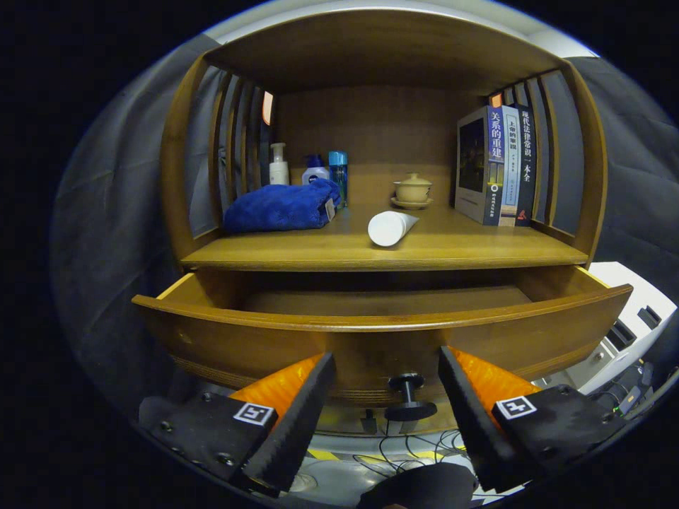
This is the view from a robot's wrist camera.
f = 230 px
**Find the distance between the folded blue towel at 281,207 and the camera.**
The folded blue towel at 281,207 sits about 33.2cm away.

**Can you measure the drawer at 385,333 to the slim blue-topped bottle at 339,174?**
The distance is about 43.3cm.

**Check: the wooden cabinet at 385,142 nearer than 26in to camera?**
Yes.

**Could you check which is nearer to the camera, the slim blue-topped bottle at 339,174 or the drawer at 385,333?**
The drawer is closer to the camera.

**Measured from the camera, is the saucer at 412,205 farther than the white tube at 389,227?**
Yes.

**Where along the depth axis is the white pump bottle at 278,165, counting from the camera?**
Approximately 48.8cm.

